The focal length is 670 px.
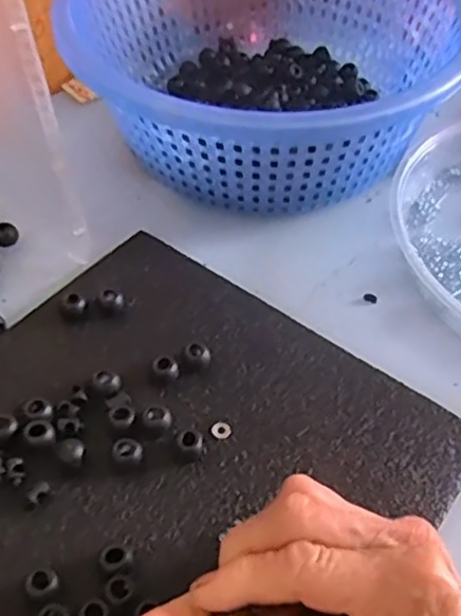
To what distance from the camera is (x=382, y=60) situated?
21.71 inches

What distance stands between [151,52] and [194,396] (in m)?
0.327

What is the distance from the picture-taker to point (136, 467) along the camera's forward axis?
1.081ft

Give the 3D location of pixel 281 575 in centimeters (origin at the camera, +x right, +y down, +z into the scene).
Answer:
(1.8, 9.5, 23.7)

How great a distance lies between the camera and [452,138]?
1.646 feet

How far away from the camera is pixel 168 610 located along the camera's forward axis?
0.806ft

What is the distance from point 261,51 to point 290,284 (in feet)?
0.890

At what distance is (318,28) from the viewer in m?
0.577

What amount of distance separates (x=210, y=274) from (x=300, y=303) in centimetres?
5.9

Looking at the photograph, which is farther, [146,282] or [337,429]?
[146,282]

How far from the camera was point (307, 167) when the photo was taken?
1.337 ft

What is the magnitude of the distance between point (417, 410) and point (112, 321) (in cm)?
17.7

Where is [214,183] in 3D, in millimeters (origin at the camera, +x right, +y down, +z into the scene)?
(-10, -79, 430)

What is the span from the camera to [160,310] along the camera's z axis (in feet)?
1.303

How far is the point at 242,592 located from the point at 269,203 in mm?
263

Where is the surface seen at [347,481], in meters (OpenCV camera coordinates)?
(0.057, 0.085, 0.327)

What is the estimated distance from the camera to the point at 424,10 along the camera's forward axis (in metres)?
0.498

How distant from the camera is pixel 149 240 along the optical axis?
440mm

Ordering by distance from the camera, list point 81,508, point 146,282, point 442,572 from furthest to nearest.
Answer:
point 146,282
point 81,508
point 442,572

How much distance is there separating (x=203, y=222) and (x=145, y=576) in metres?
0.236

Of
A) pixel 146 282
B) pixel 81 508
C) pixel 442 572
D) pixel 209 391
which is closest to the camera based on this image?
pixel 442 572

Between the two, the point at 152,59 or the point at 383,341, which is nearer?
the point at 383,341

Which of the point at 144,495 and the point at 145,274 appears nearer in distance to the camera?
the point at 144,495
